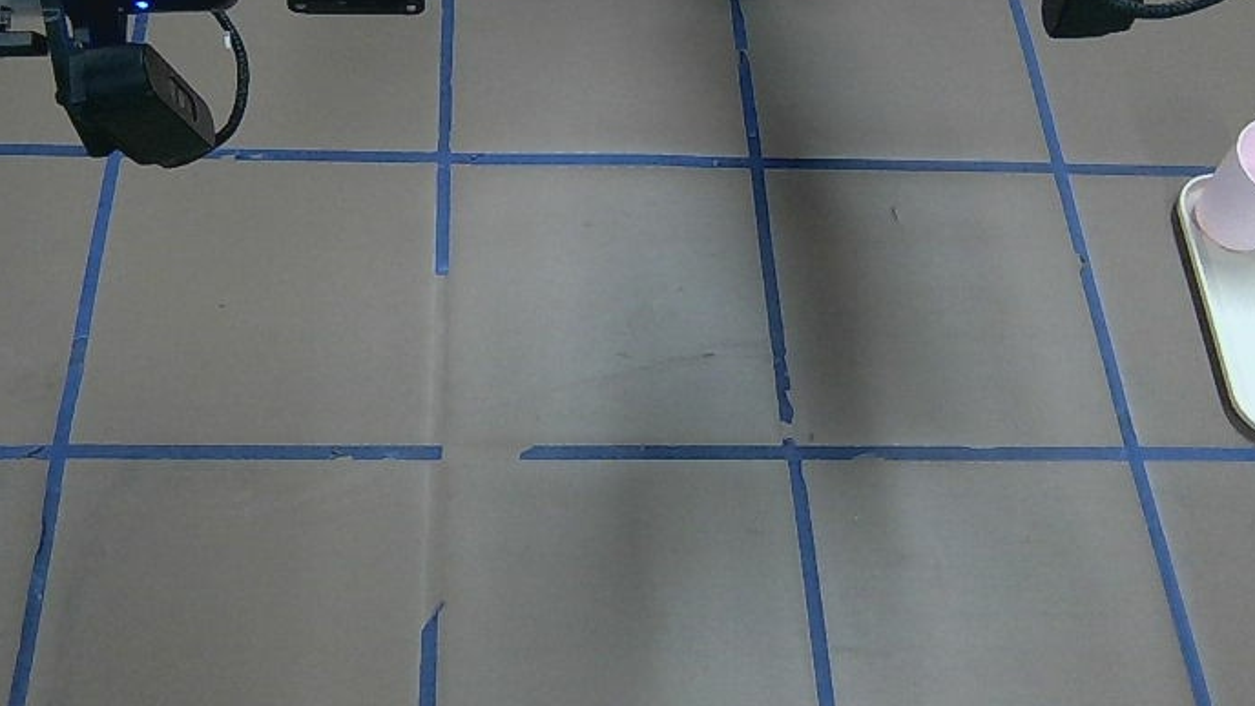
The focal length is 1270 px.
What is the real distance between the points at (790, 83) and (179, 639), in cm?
61.7
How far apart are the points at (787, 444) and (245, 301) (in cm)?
39.1
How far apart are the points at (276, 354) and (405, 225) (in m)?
0.14
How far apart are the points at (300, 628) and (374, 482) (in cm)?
10.3
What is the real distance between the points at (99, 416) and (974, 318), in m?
0.62
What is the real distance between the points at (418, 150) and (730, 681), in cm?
44.7
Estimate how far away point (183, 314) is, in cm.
89.9
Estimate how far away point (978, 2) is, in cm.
107.8
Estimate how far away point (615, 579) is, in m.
0.81
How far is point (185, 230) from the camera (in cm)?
93.3
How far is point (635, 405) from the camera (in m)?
0.87
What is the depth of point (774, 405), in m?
0.88
